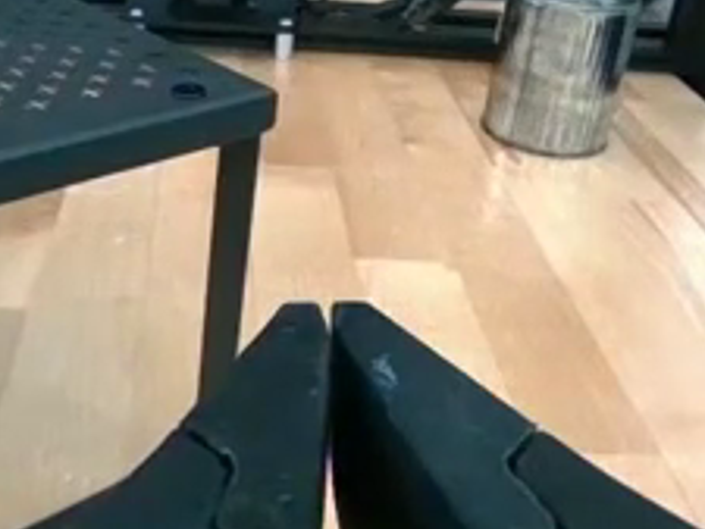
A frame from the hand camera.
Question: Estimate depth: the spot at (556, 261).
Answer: 49.7 centimeters

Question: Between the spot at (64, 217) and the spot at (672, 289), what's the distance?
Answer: 28.4 centimeters

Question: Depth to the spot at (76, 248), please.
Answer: 44.9 centimeters

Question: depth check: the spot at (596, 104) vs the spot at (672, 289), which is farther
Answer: the spot at (596, 104)

